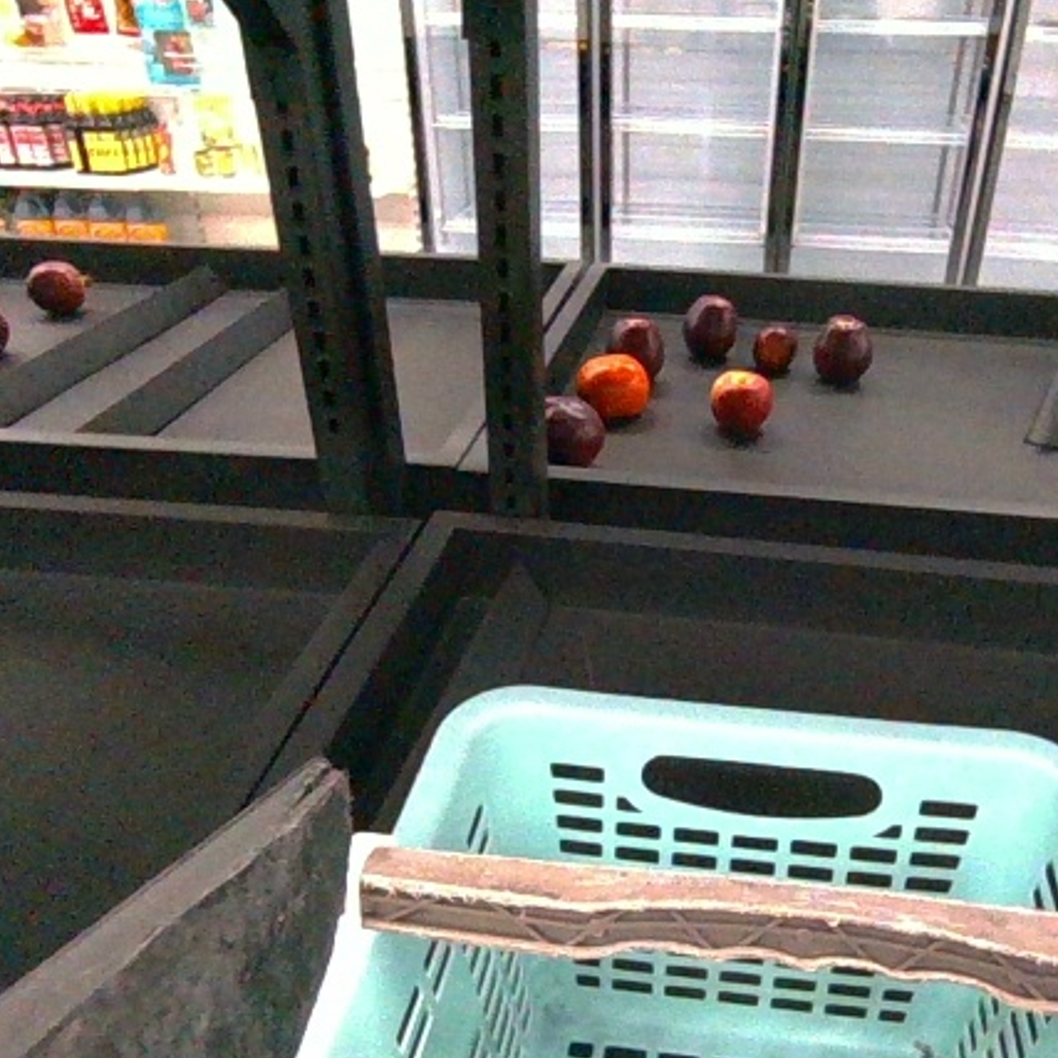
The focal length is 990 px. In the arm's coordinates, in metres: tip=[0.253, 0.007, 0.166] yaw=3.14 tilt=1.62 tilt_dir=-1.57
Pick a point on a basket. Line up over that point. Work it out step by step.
Basket: pixel (737, 719)
Spot straight below the gripper: below the picture
Error right in the picture ≈ 0.035 m
Error up in the picture ≈ 0.289 m
Picture right, in the arm's axes = (cos(yaw), sin(yaw)) = (cos(3.14), sin(3.14)) = (-1.000, 0.002)
Picture up, in the arm's axes = (-sin(yaw), cos(yaw)) = (-0.002, -1.000)
Move = error right × picture right + error up × picture up = 0.035 × (-1.000, 0.002) + 0.289 × (-0.002, -1.000) = (-0.036, -0.289) m
Goal = tip + move = (0.253, 0.007) + (-0.036, -0.289) = (0.217, -0.282) m
Length of the move = √((-0.036)² + (-0.289)²) = 0.291 m
Lined up before moving (within 0.02 m)? 0.291 ≥ 0.02, so no
